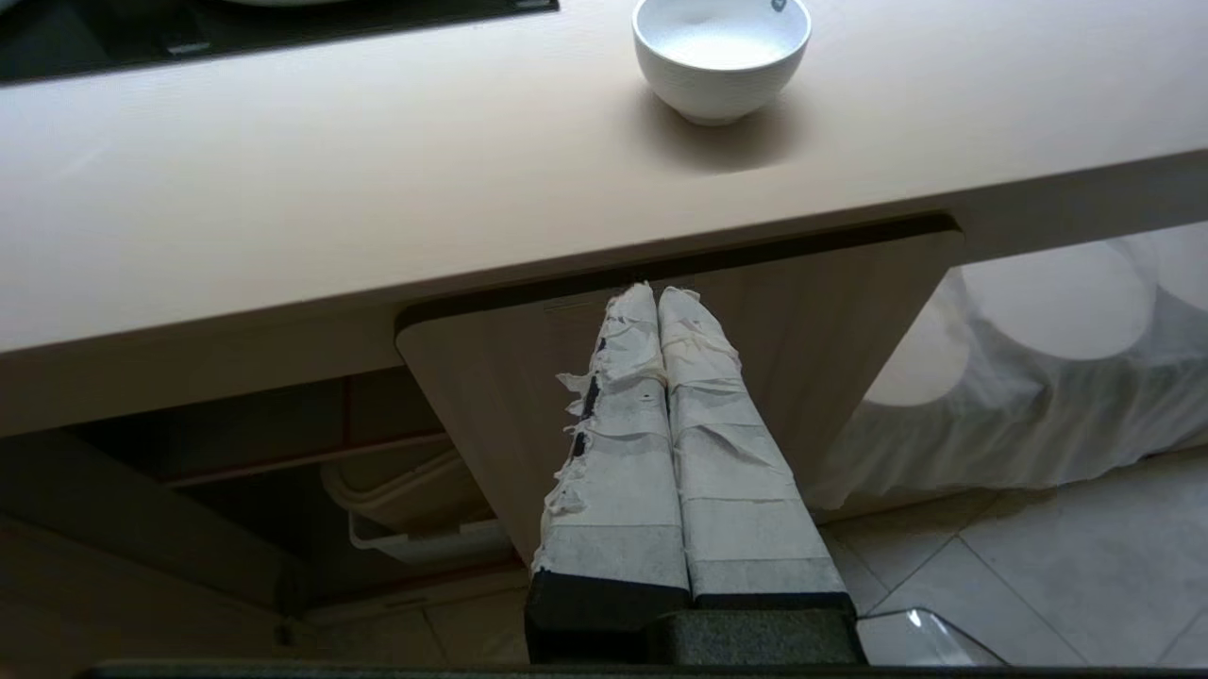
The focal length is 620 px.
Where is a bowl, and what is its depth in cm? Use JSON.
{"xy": [719, 45], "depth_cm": 43.9}
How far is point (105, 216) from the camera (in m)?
0.397
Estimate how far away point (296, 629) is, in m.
0.972
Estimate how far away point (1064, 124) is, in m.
0.420
